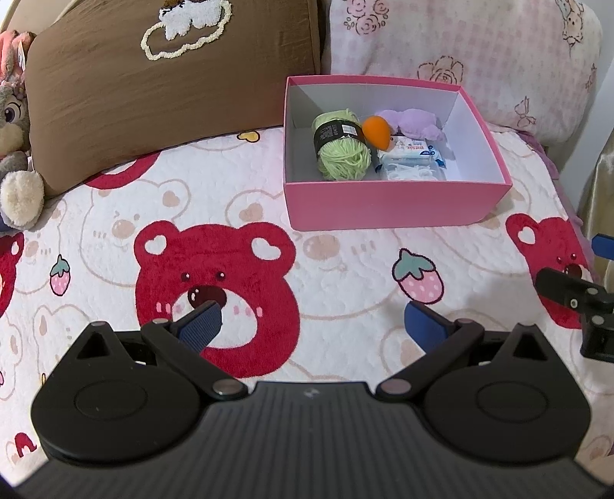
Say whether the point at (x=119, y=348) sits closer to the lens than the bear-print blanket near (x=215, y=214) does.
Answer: Yep.
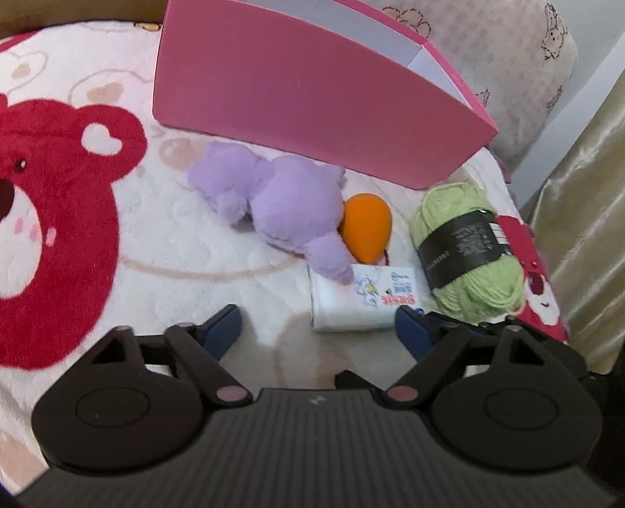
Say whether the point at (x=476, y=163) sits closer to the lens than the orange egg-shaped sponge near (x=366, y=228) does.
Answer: Nope.
